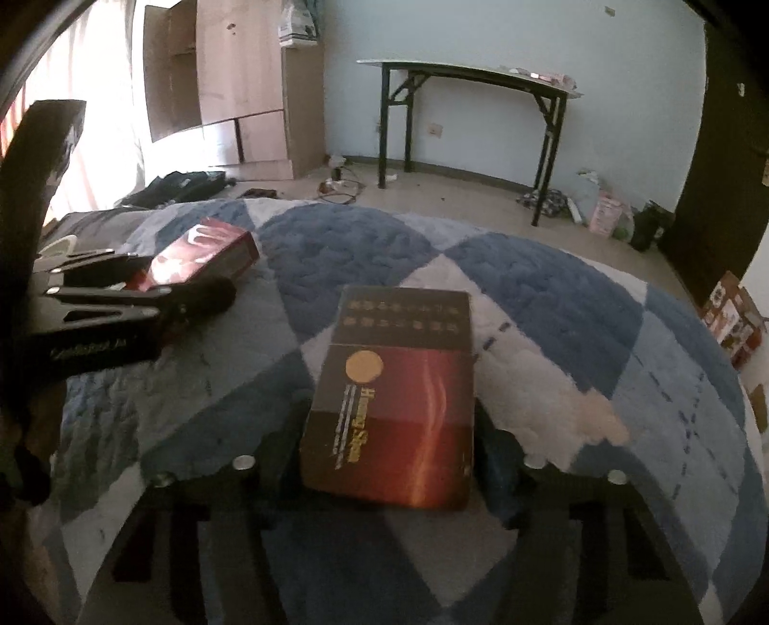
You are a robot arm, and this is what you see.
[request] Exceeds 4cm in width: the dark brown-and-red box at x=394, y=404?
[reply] yes
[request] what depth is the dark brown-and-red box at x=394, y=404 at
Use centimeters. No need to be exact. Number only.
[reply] 10
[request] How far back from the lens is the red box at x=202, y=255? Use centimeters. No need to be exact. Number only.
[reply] 16
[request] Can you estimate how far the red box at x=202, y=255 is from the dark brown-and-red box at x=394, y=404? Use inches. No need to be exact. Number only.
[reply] 6
